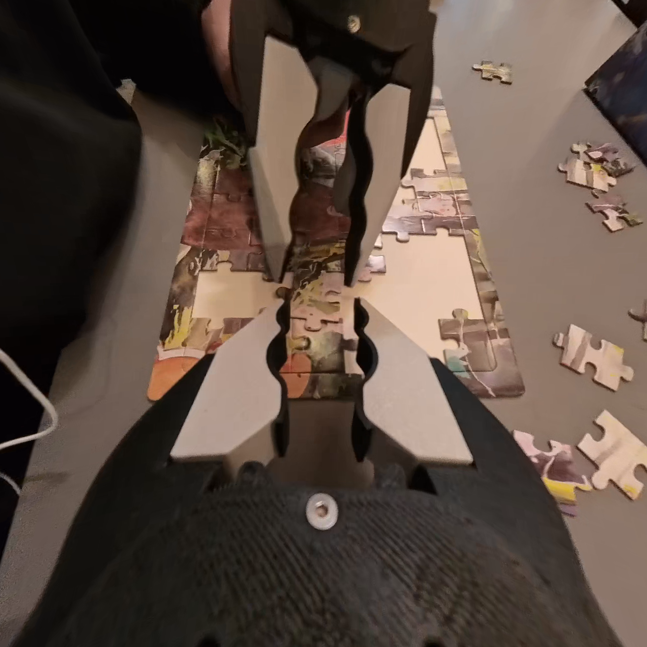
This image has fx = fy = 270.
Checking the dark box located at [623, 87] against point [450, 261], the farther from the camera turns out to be the dark box located at [623, 87].
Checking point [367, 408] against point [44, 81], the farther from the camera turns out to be point [44, 81].
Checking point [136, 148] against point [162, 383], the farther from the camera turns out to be point [136, 148].
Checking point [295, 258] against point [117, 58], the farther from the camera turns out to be point [117, 58].
